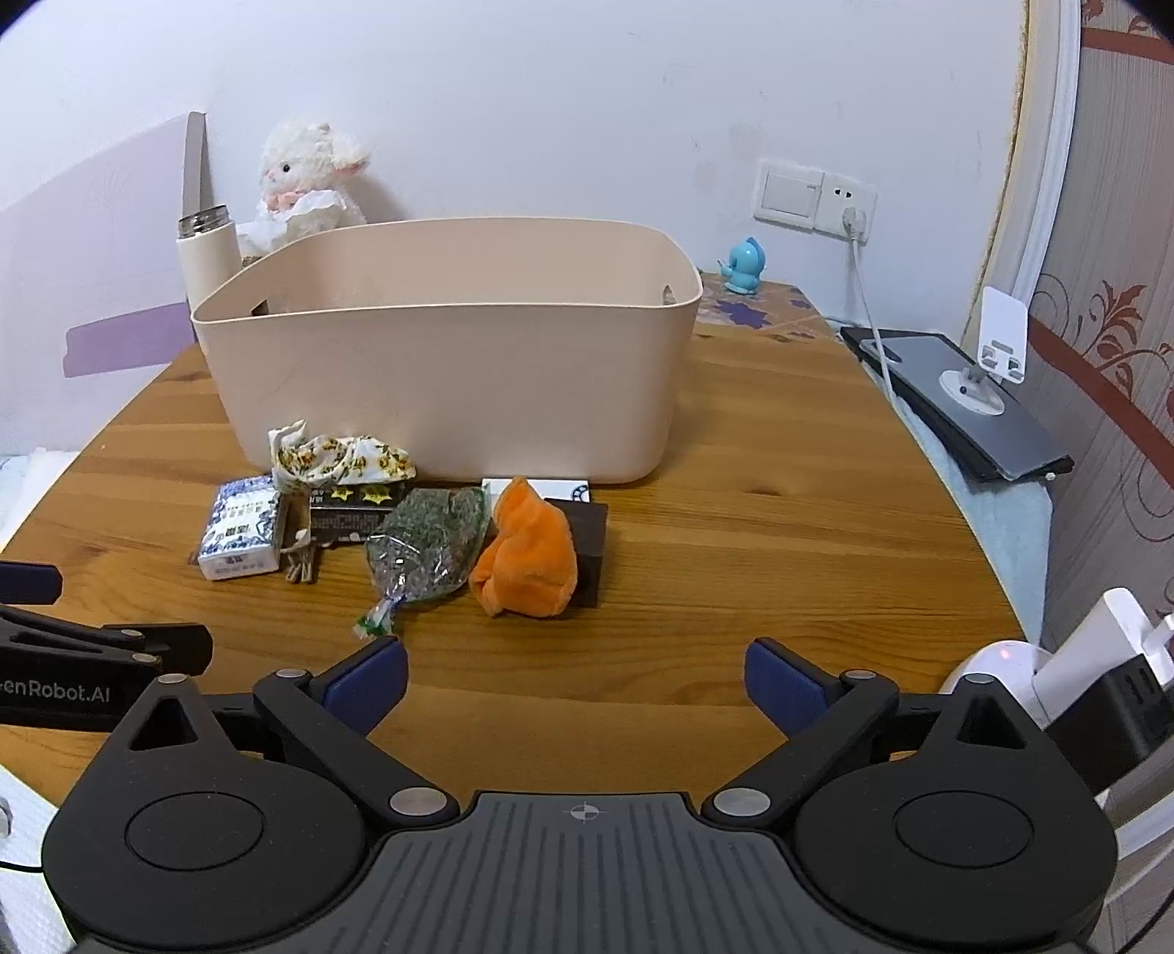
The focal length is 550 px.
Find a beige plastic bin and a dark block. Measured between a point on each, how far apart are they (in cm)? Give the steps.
Beige plastic bin: pixel (456, 366), depth ≈ 25.1 cm
Dark block: pixel (591, 547), depth ≈ 24.4 cm
Offset in the image plane ≈ 10.7 cm
Depth offset = 25.1 − 24.4 = 0.7 cm
Straight-line distance = √(offset in the image plane² + depth offset²) = √(10.7² + 0.7²) = 10.7 cm
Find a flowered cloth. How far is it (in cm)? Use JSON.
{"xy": [338, 458], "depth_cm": 25.7}
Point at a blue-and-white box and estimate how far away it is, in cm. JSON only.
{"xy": [243, 531], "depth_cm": 25.0}
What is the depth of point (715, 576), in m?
0.28
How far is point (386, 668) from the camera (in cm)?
11.3
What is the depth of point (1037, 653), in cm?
19.8
